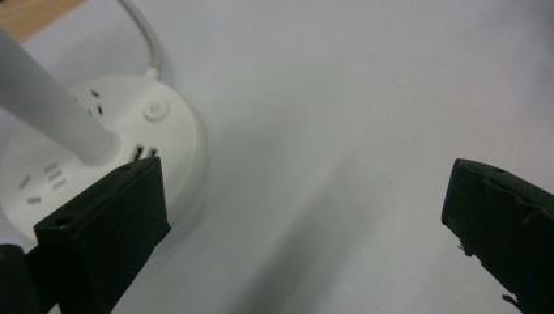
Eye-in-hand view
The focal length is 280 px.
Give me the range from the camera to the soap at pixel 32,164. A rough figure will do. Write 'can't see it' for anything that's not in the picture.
can't see it
Does this frame include the button?
yep
Is the stem out past 9 cm from the camera? Write 'can't see it' for anything that's not in the picture.
yep
